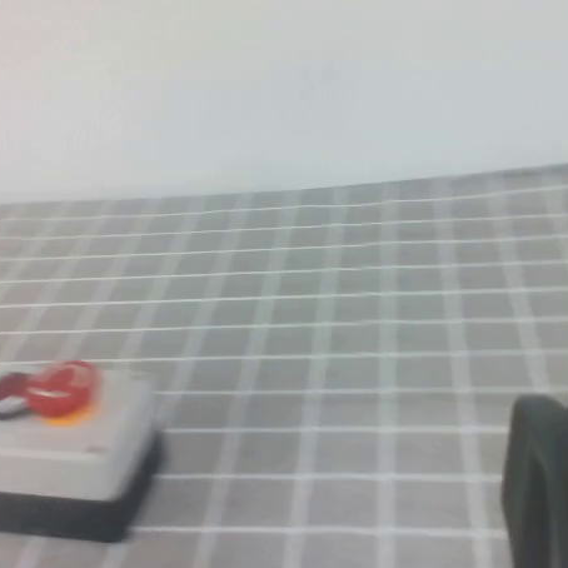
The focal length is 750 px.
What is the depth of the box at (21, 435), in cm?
39.4
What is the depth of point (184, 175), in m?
0.688
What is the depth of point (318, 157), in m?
0.659
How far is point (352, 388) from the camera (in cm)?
45.9
